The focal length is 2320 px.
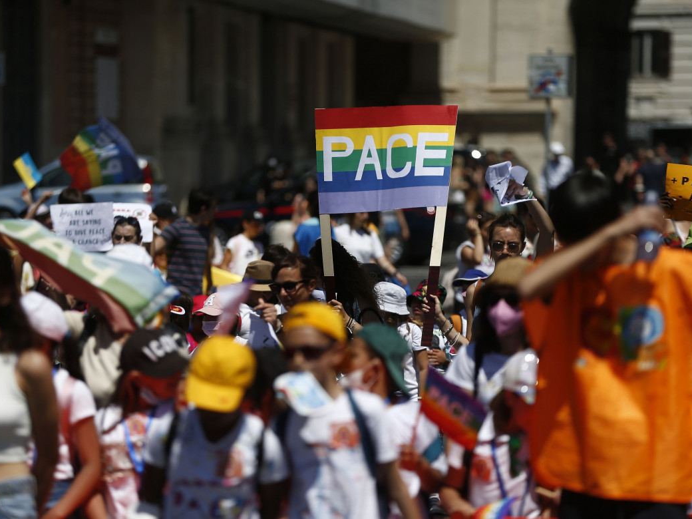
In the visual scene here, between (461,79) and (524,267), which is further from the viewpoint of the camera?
(461,79)

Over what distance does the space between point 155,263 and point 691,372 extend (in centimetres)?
1201

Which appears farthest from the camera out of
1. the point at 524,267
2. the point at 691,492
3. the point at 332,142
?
the point at 332,142

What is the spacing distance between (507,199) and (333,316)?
345cm

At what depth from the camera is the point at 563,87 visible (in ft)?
104

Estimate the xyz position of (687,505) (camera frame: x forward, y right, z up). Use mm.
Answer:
(6989, 1029, -741)

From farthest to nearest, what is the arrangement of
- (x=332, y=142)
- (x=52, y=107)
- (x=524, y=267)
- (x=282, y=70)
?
(x=282, y=70) → (x=52, y=107) → (x=332, y=142) → (x=524, y=267)

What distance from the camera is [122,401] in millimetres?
8452

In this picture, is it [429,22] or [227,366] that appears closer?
[227,366]

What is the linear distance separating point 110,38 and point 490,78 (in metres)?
21.7

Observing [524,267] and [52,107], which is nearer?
[524,267]

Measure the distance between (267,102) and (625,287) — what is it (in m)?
53.1

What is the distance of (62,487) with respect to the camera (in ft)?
26.2

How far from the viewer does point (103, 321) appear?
9.07 m

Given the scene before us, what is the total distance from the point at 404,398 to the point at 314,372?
1.86 metres

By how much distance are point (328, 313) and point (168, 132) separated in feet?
130

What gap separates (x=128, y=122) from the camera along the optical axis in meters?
45.8

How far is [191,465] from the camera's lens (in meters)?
7.30

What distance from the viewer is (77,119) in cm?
4434

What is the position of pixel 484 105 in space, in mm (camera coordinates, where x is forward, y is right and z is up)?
(64754, 3872, 4299)

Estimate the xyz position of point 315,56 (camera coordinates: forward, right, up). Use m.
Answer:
(64.94, -0.85, 5.69)

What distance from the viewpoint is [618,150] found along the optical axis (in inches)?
2510

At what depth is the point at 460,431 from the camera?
7.73 meters
